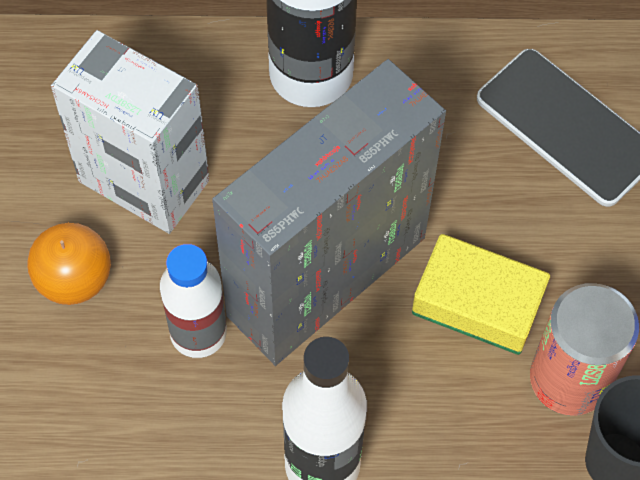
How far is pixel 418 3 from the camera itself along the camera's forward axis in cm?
231.1

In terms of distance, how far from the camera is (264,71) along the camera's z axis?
133.9 cm

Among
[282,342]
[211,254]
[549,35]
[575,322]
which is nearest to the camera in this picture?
[575,322]

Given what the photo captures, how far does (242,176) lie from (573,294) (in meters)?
0.267

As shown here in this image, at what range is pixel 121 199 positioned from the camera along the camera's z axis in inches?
49.76

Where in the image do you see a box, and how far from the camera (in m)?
(133, 130), 1.128 m

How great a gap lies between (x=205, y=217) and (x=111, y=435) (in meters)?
0.208

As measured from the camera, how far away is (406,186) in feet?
3.713

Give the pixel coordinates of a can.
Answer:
(583,348)

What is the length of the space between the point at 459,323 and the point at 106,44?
362mm

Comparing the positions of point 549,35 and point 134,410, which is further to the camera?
point 549,35

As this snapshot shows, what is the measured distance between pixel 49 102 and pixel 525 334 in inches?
18.57

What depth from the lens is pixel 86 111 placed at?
3.766 feet

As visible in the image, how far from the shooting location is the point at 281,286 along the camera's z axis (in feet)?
3.562

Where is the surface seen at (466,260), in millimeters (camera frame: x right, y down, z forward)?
(120, 17, 1216)

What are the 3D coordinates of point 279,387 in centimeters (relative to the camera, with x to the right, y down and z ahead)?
(-3.3, 12.0, 120.8)

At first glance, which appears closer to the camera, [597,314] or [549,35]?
[597,314]

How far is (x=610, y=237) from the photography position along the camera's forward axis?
1.270 m

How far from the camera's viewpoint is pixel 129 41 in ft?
4.436
